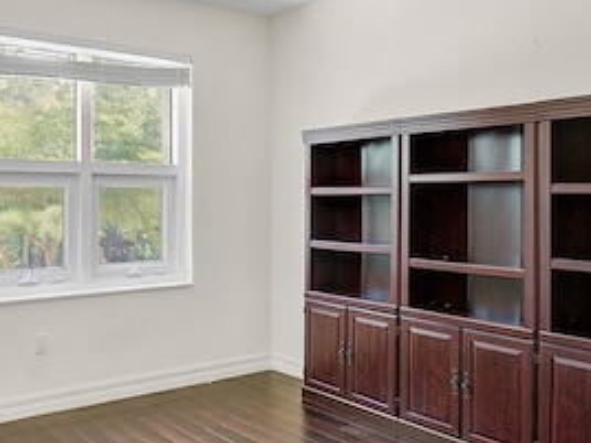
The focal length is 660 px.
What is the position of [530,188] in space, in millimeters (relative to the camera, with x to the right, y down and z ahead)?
(1082, -169, 3406)

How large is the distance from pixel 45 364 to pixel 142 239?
111cm

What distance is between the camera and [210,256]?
15.6 feet

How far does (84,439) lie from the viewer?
3.46 metres

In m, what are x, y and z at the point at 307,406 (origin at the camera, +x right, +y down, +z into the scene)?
(0.04, 1.14, 4.24)

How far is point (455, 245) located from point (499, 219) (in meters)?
0.29

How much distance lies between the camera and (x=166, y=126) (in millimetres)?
4641

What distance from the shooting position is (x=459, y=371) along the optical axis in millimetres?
3665

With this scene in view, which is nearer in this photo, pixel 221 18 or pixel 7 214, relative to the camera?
pixel 7 214

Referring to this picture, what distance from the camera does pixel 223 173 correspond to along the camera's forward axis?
4817 millimetres

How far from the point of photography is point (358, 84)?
14.8 feet

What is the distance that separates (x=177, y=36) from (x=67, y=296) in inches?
76.3

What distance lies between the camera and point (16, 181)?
12.6 feet

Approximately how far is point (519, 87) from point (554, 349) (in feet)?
4.55

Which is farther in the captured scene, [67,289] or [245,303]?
[245,303]

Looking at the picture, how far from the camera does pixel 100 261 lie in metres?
4.28

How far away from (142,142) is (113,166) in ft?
1.01

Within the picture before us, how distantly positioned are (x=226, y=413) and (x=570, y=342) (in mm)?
1911

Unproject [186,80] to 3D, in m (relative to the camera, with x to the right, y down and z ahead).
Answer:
(-0.79, -1.01, 4.59)

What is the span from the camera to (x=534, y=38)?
3704 millimetres

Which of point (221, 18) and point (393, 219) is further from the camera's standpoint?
point (221, 18)
